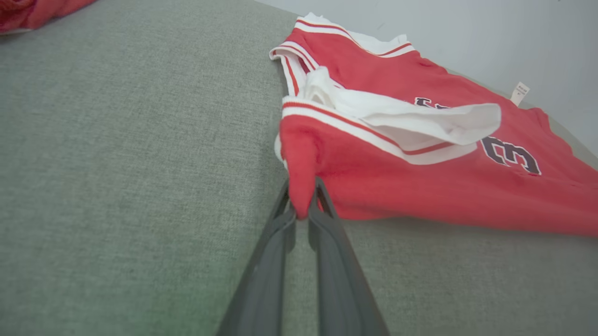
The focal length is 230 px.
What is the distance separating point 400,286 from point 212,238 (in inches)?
4.30

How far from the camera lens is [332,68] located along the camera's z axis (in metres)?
0.21

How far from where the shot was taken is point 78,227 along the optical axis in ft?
0.33

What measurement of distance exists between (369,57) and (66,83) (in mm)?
266

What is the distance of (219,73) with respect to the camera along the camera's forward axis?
0.588 feet

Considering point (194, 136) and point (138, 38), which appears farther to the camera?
point (138, 38)

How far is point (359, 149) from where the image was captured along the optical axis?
120 mm

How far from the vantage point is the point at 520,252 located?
0.562 ft

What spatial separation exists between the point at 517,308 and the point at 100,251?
0.821ft

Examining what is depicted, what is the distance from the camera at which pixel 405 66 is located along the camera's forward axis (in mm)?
271

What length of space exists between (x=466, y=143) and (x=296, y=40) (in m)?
0.17

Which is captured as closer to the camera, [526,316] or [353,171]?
[353,171]

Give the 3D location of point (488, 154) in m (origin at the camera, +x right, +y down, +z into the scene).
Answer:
(0.179, -0.022, 0.208)

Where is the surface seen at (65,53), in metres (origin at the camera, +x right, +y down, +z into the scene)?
(-0.161, -0.086, 0.150)

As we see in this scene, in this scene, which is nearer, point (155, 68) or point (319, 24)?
point (155, 68)

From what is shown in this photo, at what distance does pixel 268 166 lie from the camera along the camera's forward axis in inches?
5.76

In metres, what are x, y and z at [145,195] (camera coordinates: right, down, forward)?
(-0.079, 0.009, 0.117)

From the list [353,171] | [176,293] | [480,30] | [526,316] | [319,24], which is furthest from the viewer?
[480,30]

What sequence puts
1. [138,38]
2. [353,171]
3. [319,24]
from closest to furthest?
[353,171], [138,38], [319,24]

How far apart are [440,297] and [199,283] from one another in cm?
13.8

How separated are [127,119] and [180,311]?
114 millimetres

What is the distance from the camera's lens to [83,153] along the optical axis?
0.12 metres

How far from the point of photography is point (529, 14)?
50.9 cm
